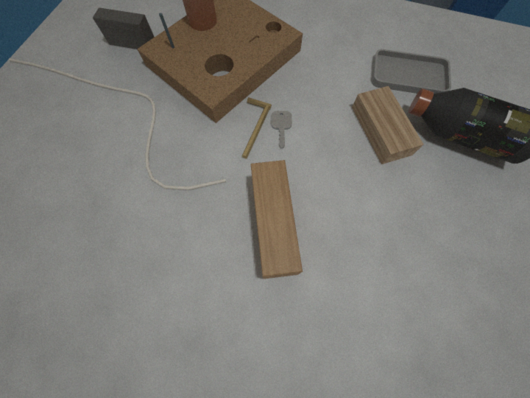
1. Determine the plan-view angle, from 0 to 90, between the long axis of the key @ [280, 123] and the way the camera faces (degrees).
2 degrees.
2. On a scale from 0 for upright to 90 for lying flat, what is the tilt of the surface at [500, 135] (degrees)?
34 degrees.
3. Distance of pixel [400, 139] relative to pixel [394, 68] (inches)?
5 inches.
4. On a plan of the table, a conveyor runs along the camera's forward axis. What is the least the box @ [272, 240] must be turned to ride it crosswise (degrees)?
83 degrees.
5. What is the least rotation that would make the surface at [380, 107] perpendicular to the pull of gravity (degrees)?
0 degrees.
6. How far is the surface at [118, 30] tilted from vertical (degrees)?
0 degrees.
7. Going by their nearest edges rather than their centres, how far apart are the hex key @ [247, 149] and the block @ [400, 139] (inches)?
4 inches.
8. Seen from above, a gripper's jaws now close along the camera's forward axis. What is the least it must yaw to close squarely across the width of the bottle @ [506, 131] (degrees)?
25 degrees.
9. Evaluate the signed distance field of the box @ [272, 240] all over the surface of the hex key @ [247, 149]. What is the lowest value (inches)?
1 inch.
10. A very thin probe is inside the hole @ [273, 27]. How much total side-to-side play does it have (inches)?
1 inch.
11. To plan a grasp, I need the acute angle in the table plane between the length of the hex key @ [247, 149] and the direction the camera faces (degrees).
22 degrees.
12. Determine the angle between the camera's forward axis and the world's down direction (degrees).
20 degrees.
